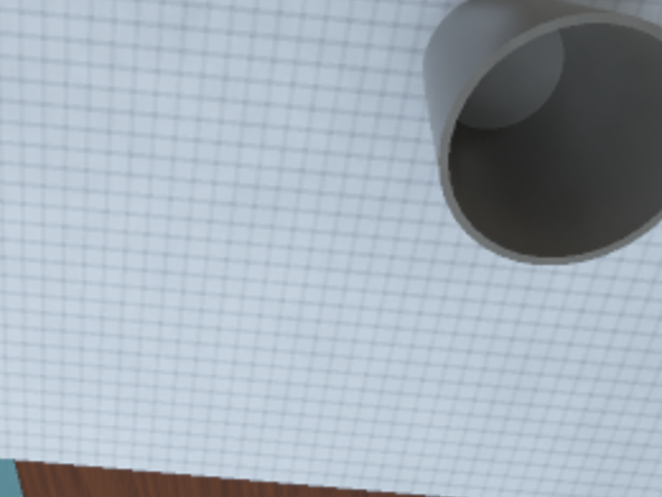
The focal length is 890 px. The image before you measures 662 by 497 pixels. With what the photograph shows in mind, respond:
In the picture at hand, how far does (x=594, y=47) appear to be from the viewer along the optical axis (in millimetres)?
339

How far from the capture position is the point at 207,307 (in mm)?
408

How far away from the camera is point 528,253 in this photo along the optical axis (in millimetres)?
304

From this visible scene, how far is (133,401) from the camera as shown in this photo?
429mm

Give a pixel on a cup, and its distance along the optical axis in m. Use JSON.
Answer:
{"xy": [561, 126], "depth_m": 0.360}

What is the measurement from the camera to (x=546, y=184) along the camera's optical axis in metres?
0.34

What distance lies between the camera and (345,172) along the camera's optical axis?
38.5 centimetres

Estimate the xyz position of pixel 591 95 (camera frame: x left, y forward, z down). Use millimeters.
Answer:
(-95, 349, -56)

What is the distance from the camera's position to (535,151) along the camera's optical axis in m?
0.36

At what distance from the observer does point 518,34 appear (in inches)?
10.68
